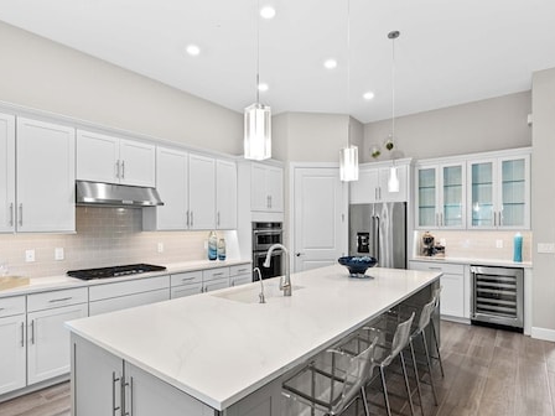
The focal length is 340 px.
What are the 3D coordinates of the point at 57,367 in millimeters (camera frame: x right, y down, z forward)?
(-1871, 1353, 2824)

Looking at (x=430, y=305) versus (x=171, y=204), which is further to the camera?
(x=171, y=204)

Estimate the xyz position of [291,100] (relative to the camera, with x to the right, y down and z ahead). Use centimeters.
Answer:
(20, -159, 512)

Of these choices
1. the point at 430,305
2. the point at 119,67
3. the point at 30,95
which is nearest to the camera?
the point at 430,305

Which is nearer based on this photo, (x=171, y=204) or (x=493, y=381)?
(x=493, y=381)

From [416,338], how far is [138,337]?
280cm

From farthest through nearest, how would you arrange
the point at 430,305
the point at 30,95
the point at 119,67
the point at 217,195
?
the point at 217,195, the point at 119,67, the point at 30,95, the point at 430,305

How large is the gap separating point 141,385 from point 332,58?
364 centimetres

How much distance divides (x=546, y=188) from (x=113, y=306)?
4.98 metres

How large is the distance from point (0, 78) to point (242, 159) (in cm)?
279

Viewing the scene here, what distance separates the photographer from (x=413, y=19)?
3118 millimetres

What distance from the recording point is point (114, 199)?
3336 millimetres

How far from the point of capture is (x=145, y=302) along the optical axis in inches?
136

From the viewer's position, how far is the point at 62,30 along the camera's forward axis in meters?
3.18

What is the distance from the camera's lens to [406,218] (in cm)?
519

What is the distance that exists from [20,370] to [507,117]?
6391mm

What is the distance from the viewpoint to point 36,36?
3251 mm

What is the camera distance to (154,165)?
385 cm

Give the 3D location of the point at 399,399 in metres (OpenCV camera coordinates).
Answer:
(0.96, 1.52, 2.69)

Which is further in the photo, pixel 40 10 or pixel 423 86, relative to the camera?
pixel 423 86

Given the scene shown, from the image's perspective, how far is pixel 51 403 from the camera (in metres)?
2.59

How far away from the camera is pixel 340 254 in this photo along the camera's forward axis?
5.44 meters

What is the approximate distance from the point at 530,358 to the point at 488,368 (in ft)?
2.07
